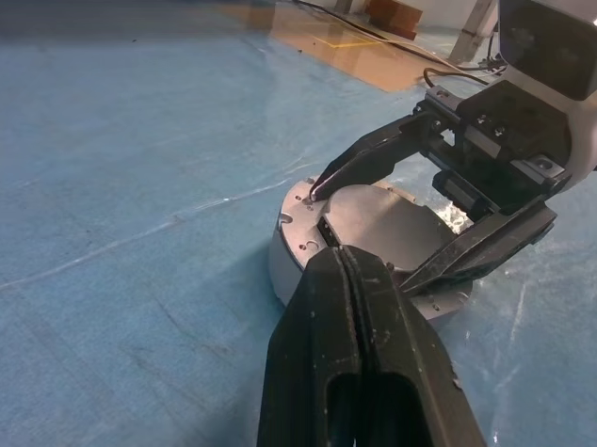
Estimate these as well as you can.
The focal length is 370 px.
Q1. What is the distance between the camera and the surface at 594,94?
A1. Approximately 15.5 cm.

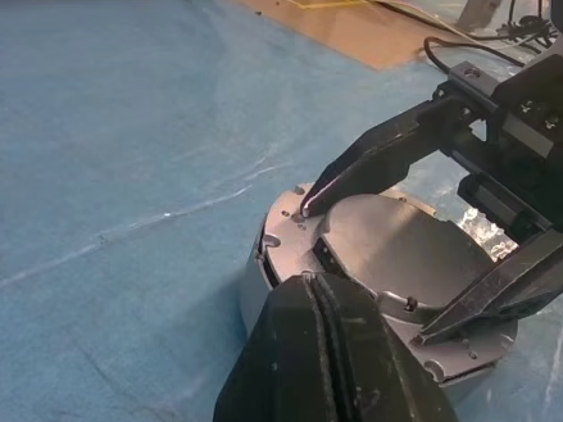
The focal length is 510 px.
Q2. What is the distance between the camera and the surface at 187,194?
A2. Approximately 25.2 cm.

